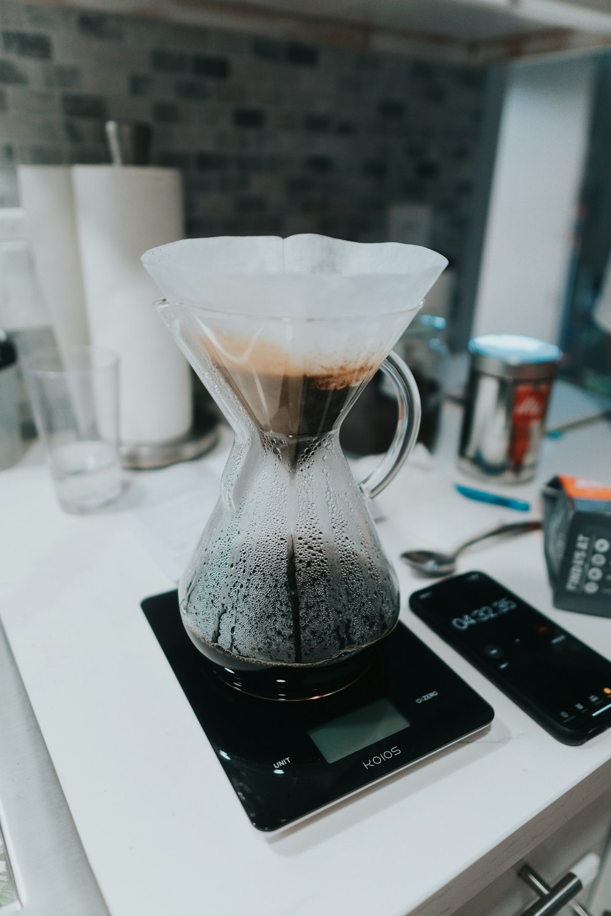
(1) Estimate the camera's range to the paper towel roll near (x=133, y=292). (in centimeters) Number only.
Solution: 74.7
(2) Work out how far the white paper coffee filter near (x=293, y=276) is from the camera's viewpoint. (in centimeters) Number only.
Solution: 39.6
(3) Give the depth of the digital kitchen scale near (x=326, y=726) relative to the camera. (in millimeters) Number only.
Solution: 470
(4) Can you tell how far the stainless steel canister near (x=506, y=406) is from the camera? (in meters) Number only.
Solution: 0.759
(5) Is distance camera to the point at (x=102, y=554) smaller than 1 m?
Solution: yes
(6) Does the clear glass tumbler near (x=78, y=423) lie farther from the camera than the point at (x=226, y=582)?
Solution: yes
